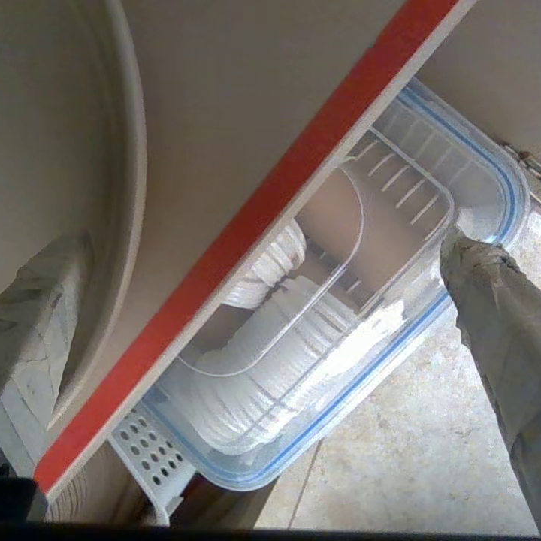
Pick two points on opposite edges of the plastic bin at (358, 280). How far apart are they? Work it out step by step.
Real span ≈ 30.2 cm
Edges: (197, 467), (484, 135)
Span in pixels = √((484 − 197)² + (467 − 135)²) = 439 px
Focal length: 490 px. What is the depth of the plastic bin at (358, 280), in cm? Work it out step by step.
Distance from the camera = focal length × real span ÷ span in pixels = 490 × 30.2 ÷ 439 = 33.7 cm
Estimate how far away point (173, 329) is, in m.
0.145
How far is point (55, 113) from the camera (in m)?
0.158
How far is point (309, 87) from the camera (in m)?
0.126
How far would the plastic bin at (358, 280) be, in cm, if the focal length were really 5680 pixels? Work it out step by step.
Distance from the camera = focal length × real span ÷ span in pixels = 5680 × 30.2 ÷ 439 = 390.7 cm
